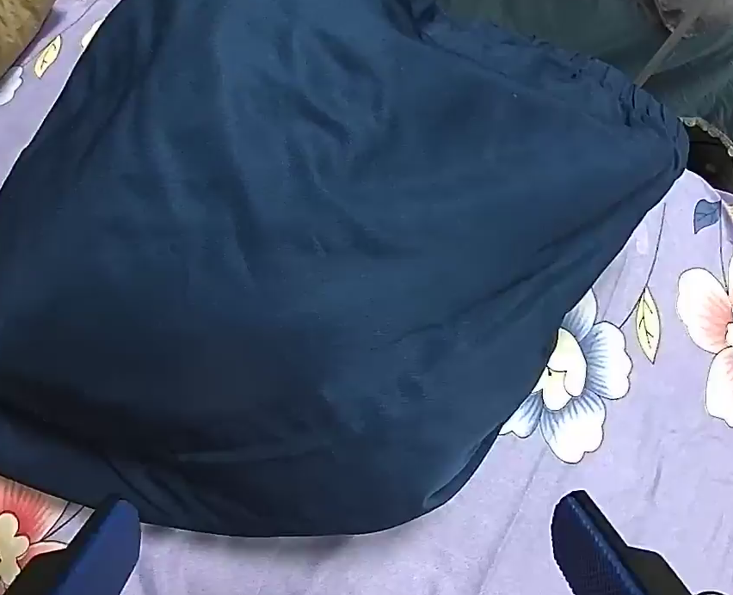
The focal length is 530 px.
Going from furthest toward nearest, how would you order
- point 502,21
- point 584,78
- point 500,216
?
point 502,21 > point 584,78 > point 500,216

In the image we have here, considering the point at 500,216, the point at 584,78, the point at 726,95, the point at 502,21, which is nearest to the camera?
the point at 500,216

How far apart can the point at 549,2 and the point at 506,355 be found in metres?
0.764

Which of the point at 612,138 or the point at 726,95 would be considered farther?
the point at 726,95

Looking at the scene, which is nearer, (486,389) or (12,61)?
(486,389)

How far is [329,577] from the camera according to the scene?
0.289 meters

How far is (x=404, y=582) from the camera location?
0.958 feet

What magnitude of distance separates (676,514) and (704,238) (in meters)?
0.247

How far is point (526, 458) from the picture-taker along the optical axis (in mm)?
331

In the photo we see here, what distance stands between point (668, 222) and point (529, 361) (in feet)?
0.903

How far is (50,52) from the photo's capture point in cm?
43.9

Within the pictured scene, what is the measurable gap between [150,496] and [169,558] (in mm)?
57

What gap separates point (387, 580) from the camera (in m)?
0.291

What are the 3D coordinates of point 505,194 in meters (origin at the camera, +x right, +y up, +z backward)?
(0.062, 0.046, -0.228)

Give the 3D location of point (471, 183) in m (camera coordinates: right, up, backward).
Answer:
(0.046, 0.051, -0.228)

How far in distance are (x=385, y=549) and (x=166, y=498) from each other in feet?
0.448

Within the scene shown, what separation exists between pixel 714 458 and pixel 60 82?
0.671m

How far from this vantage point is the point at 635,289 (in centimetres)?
38.9

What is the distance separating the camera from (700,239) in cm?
41.4

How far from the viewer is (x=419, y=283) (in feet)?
0.728

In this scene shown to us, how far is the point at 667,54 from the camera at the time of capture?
0.630 meters

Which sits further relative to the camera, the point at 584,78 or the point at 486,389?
the point at 584,78

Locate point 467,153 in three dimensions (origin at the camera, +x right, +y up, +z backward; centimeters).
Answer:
(4.6, 6.6, -23.2)
